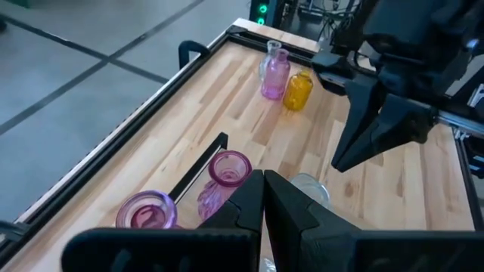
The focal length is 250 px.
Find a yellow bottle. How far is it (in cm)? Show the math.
Pixel: (298, 90)
Edge pixels: (291, 110), (306, 71)
Size in pixels = sqrt((306 - 291)^2 + (110 - 71)^2) = 42 px
Real size ≈ 10.7 cm
Distance = focal length * real size / size in pixels = 250 * 10.7 / 42 = 63.7 cm
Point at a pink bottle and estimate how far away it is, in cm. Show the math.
Pixel: (275, 74)
Edge pixels: (271, 98), (282, 49)
Size in pixels = sqrt((282 - 271)^2 + (98 - 49)^2) = 50 px
Real size ≈ 12.9 cm
Distance = focal length * real size / size in pixels = 250 * 12.9 / 50 = 64.5 cm
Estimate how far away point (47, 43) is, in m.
2.15
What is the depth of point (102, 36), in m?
2.32
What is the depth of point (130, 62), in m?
2.12
